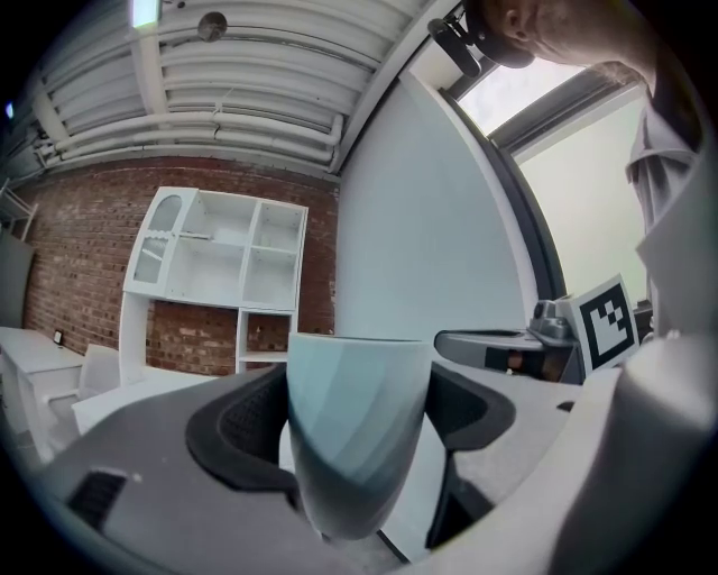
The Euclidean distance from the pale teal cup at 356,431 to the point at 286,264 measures 111.4 cm.
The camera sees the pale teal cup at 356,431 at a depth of 5.3 cm.
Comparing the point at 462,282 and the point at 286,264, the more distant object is the point at 286,264.
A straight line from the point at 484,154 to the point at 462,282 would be 40.5 cm long.
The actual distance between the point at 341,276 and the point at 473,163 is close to 98.8 cm.
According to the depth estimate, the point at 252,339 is 95.1 cm from the camera.
